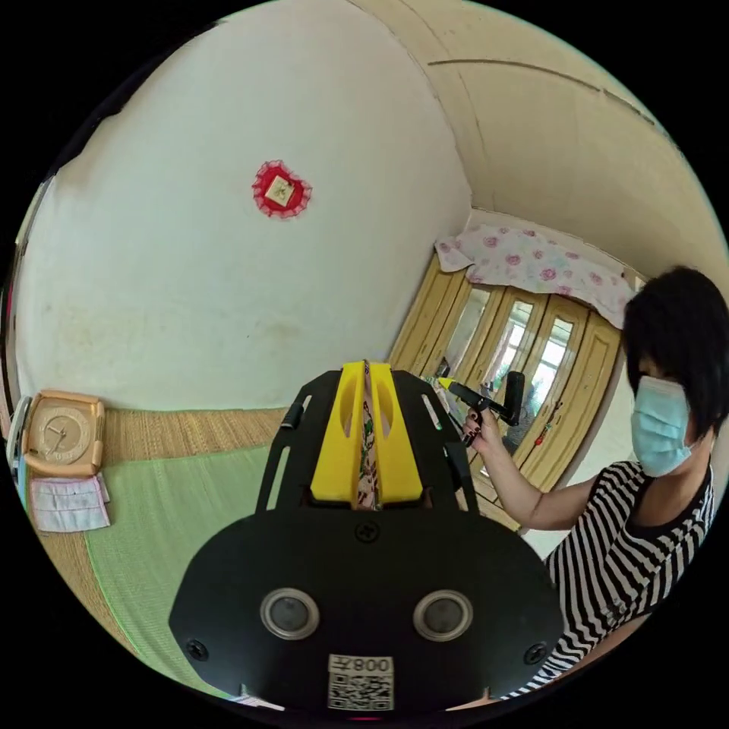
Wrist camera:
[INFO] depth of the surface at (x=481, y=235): 1.328 m.
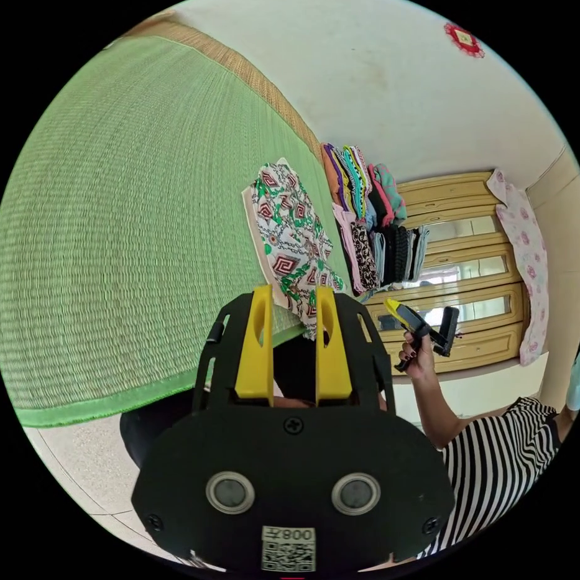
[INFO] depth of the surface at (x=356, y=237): 0.695 m.
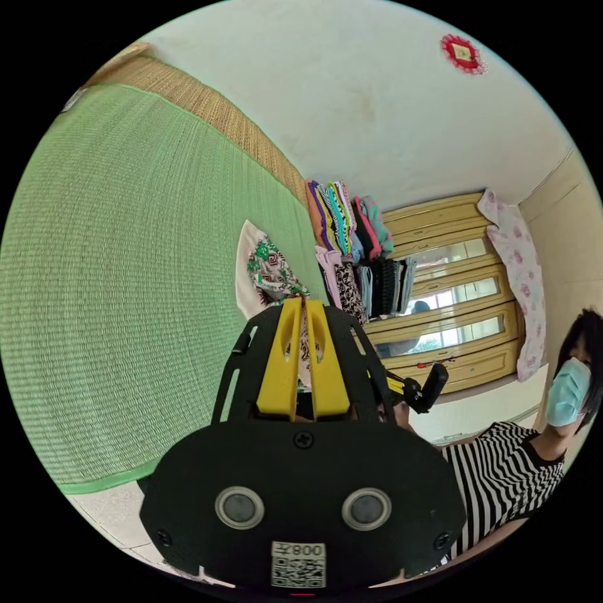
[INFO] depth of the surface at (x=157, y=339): 0.163 m.
